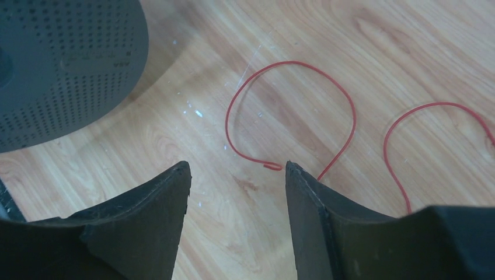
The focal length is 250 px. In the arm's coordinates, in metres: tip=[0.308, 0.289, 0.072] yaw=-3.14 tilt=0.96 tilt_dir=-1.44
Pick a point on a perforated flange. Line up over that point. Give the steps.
Perforated flange: pixel (75, 42)
Going straight down, the gripper lands at: (251, 165)
Offset right in the image ≈ -0.081 m
Offset up in the image ≈ 0.069 m
Image right, in the arm's axes = (cos(yaw), sin(yaw)) = (cos(-3.14), sin(-3.14)) = (-1.000, -0.002)
Image up, in the arm's axes = (-sin(yaw), cos(yaw)) = (0.002, -1.000)
Move = offset right * image right + offset up * image up = -0.081 * (-1.000, -0.002) + 0.069 * (0.002, -1.000) = (0.081, -0.069) m
Target = tip + move = (0.308, 0.289) + (0.081, -0.069) = (0.389, 0.220) m
Distance to move = sqrt(0.081^2 + (-0.069)^2) = 0.106 m
Lined up to begin with (within 0.02 m)? 0.106 >= 0.02, so no
